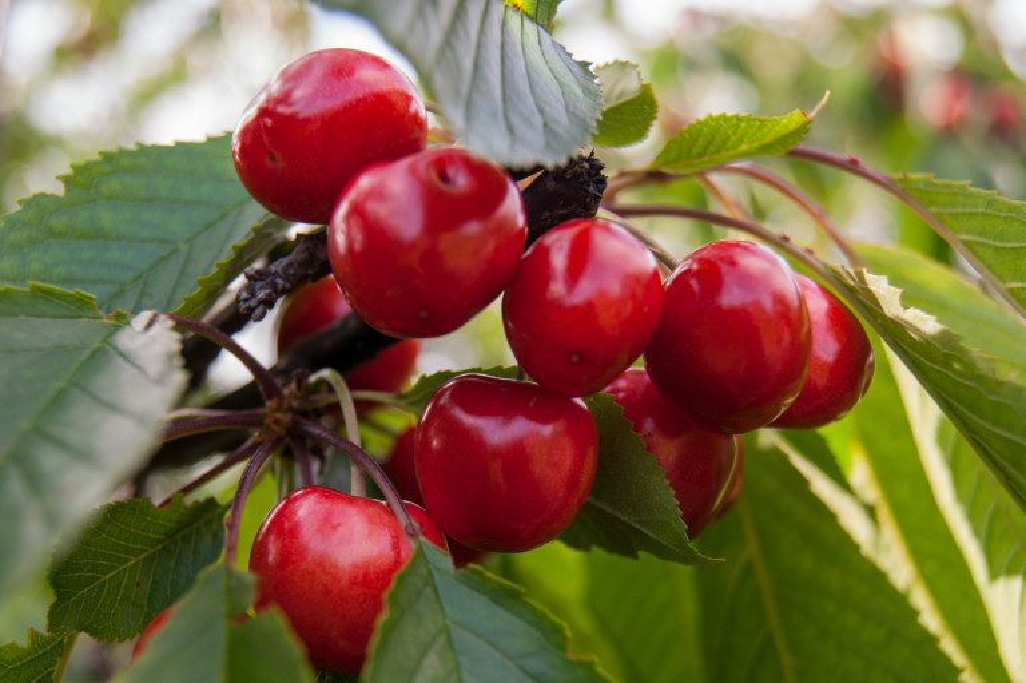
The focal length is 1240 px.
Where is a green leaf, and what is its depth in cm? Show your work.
Position in the image: (132, 566)
Edges: (48, 623), (225, 505)
Size in pixels = √((225 - 48)² + (623 - 505)²) = 213 px
Real size ≈ 2.8 cm
Depth = focal length × real size / size in pixels = 1240 × 2.8 / 213 = 16.3 cm
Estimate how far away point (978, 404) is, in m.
0.159
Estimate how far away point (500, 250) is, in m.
0.137
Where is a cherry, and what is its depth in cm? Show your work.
Position in the image: (426, 241)
Edges: (345, 293), (515, 185)
Size in pixels = √((515 - 345)² + (293 - 185)²) = 201 px
Real size ≈ 2.2 cm
Depth = focal length × real size / size in pixels = 1240 × 2.2 / 201 = 13.6 cm
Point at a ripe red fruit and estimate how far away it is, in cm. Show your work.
Position in the image: (325, 130)
Edges: (242, 182), (408, 78)
Size in pixels = √((408 - 242)² + (182 - 78)²) = 196 px
Real size ≈ 2.4 cm
Depth = focal length × real size / size in pixels = 1240 × 2.4 / 196 = 15.2 cm
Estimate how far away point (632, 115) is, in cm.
18.0
